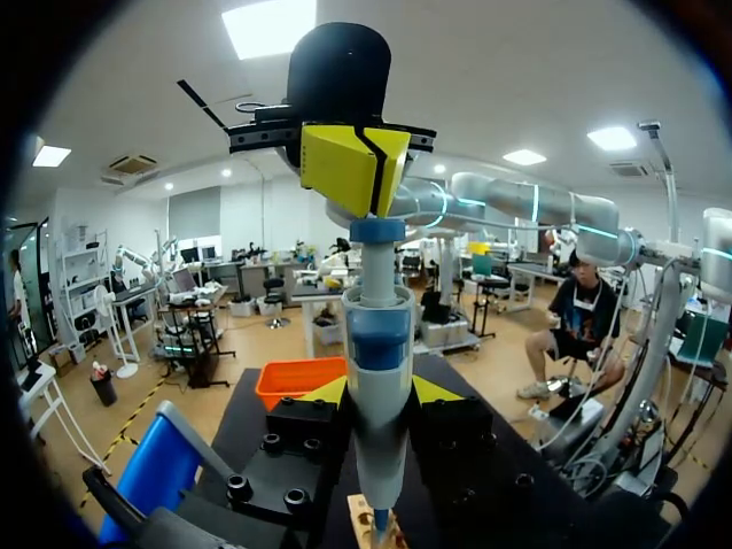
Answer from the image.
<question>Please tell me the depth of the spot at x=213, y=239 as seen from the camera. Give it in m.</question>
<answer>Depth: 4.864 m.</answer>
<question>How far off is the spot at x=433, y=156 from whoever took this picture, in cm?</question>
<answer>Looks like 384.0 cm.</answer>
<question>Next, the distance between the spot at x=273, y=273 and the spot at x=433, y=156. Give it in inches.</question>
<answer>I get 137.8 in.</answer>
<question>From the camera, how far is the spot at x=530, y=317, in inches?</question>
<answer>I'd estimate 121.3 in.</answer>
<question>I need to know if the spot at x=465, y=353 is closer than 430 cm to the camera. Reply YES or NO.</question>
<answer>YES</answer>
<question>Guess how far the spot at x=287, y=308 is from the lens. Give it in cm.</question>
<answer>389.5 cm from the camera.</answer>
